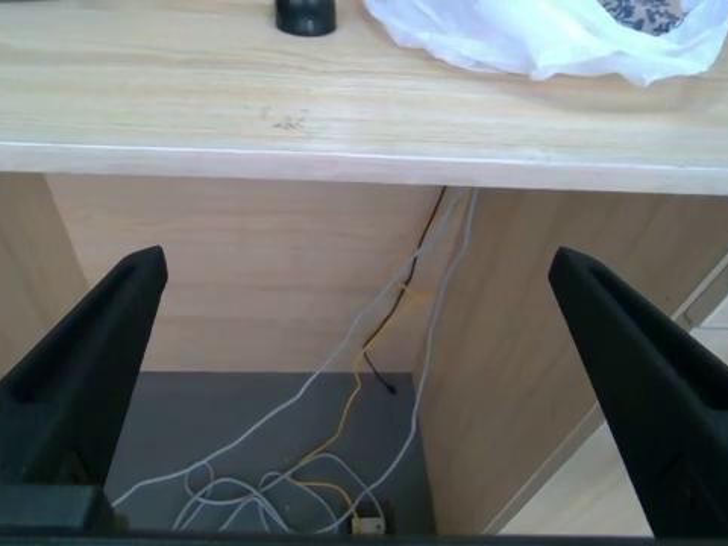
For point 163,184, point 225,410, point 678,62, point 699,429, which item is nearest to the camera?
point 699,429

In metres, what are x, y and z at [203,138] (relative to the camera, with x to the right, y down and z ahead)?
(-0.093, -0.076, 0.277)

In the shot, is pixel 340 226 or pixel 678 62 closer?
pixel 678 62

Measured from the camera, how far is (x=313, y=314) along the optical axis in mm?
1012

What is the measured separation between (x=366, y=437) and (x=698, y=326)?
77.3 centimetres

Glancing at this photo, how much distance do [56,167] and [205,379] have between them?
88.4cm

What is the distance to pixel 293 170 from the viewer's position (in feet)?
0.910

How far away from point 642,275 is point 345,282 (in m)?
0.573

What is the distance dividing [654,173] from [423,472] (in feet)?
2.865

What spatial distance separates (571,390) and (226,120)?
1.509ft

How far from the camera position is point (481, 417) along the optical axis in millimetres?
780

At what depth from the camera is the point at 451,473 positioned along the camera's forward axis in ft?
2.981

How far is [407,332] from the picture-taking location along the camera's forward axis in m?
1.065

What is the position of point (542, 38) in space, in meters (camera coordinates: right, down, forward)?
(0.113, -0.151, 0.333)

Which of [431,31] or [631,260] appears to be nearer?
[431,31]

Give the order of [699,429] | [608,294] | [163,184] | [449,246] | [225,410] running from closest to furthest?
[699,429] < [608,294] < [163,184] < [449,246] < [225,410]

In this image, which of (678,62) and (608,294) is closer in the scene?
(608,294)

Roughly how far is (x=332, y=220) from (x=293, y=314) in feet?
0.840

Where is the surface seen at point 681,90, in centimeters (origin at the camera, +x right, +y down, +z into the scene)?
(21.7, -12.6, 36.1)

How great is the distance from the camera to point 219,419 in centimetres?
104.1

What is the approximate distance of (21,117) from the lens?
0.941ft

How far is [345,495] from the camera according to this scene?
0.939 metres

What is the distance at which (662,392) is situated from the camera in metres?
0.095
